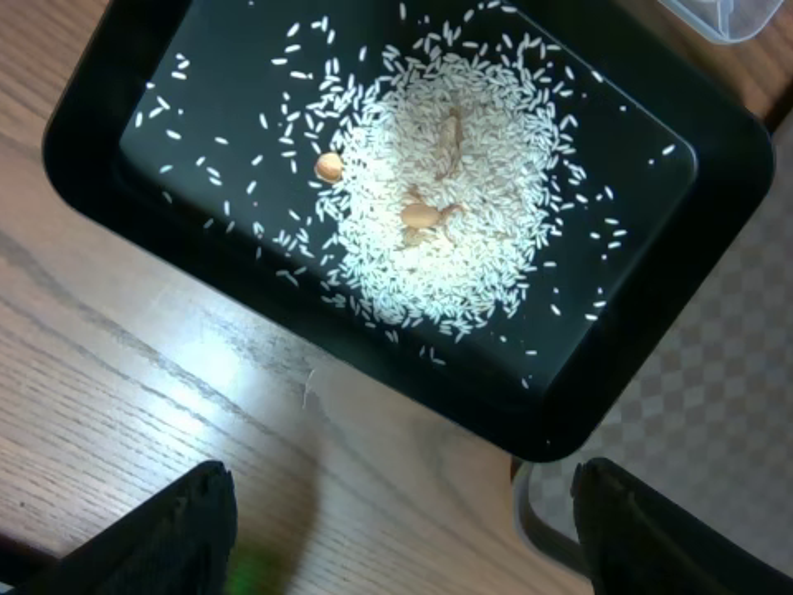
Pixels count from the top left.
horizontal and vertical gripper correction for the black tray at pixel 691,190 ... 15.1 cm right, then 0.1 cm up
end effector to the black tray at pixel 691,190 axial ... 20.2 cm
